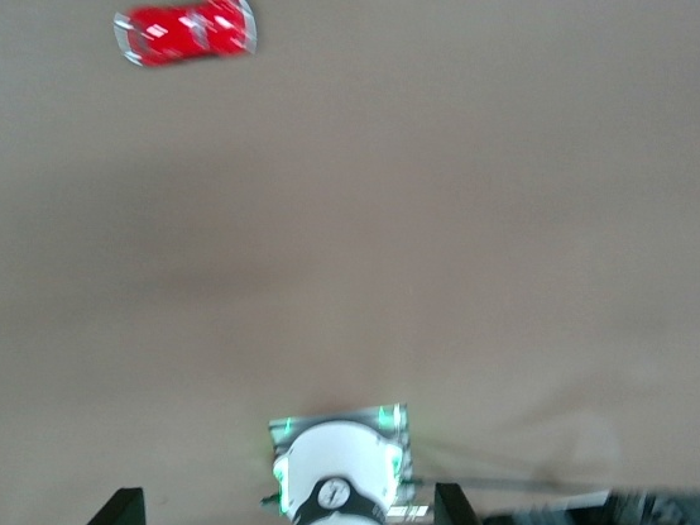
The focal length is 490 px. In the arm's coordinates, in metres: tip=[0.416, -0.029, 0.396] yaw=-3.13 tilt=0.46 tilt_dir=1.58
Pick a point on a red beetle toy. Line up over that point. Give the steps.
Red beetle toy: pixel (156, 37)
Spot straight below the gripper: (311, 170)
Gap right in the picture ≈ -0.135 m
Gap up in the picture ≈ 0.122 m
Picture right, in the arm's axes = (cos(yaw), sin(yaw)) = (cos(-3.13), sin(-3.13)) = (-1.000, -0.012)
Picture up, in the arm's axes = (-sin(yaw), cos(yaw)) = (0.012, -1.000)
Move = gap right × picture right + gap up × picture up = -0.135 × (-1.000, -0.012) + 0.122 × (0.012, -1.000) = (0.136, -0.120) m
Target = tip + move = (0.416, -0.029) + (0.136, -0.120) = (0.552, -0.149) m
Distance to move = √(0.136² + (-0.120)²) = 0.181 m
Lined up before the move (within 0.02 m)? 0.181 ≥ 0.02, so no
